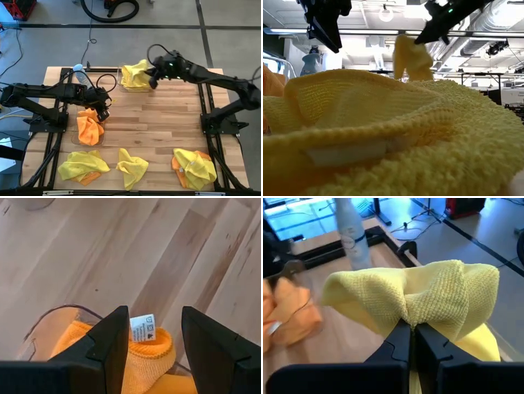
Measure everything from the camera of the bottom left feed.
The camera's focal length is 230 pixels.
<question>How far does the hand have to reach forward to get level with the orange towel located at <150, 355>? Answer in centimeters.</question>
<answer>5.3 centimeters</answer>
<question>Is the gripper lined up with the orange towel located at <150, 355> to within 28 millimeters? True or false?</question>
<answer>false</answer>
